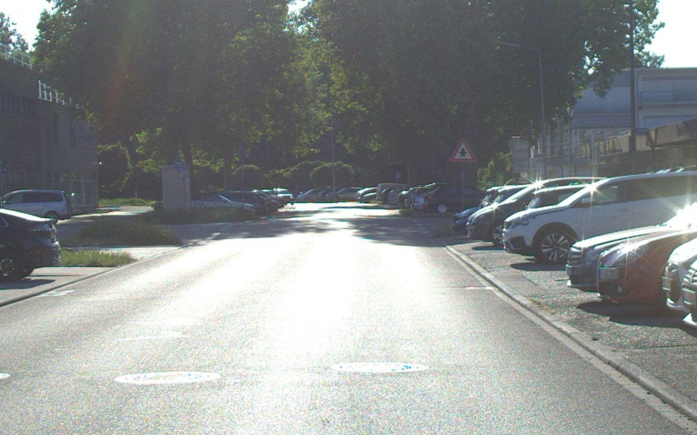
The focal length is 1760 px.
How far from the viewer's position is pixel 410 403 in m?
12.8

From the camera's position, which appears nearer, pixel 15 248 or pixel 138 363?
pixel 138 363

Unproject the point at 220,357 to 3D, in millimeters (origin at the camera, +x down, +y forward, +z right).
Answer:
(1306, 16532, -1200)

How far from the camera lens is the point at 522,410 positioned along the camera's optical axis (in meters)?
12.5

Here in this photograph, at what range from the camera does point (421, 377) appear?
49.3ft

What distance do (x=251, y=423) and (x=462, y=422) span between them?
141 cm

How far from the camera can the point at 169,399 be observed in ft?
43.5

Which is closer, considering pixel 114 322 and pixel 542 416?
pixel 542 416

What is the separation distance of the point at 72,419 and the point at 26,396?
1761 mm

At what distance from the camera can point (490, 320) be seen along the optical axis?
71.2ft

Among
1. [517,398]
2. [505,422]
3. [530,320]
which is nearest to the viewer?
[505,422]

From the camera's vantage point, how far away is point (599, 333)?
1923 cm

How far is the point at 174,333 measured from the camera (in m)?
19.8

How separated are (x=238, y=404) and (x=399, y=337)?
637 centimetres

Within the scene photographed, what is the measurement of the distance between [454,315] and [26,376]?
846cm

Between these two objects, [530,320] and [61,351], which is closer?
[61,351]

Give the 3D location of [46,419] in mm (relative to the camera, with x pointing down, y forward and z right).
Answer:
(1376, 12102, -2065)

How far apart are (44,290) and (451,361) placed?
15699mm

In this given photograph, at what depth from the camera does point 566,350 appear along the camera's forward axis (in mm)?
17618

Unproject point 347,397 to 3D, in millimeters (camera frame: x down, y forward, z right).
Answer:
(1349, 13249, -8)

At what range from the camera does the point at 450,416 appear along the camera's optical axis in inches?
476

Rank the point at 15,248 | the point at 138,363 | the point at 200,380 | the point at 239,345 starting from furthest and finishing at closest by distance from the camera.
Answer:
1. the point at 15,248
2. the point at 239,345
3. the point at 138,363
4. the point at 200,380

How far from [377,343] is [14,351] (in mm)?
3783
